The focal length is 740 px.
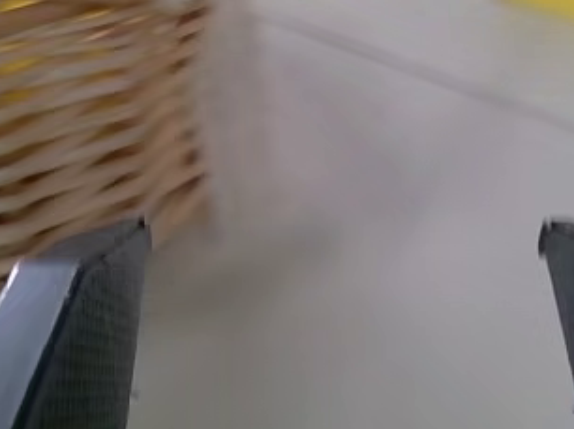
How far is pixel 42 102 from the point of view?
152mm

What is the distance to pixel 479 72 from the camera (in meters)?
0.317

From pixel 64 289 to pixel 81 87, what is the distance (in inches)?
3.70

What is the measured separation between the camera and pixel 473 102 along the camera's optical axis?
0.297 meters

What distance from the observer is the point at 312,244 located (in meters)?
0.223

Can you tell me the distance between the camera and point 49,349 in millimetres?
65

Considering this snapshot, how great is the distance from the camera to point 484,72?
318mm

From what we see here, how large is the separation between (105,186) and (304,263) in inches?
2.62

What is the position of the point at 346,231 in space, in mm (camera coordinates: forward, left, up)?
(228, -18, -5)

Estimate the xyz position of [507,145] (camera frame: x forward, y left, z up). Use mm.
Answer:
(275, -82, 26)

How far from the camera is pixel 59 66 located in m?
0.151

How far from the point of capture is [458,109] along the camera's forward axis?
29.2 centimetres

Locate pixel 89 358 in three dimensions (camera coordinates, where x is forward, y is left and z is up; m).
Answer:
(0.074, 0.020, -0.014)

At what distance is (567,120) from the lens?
0.956 feet
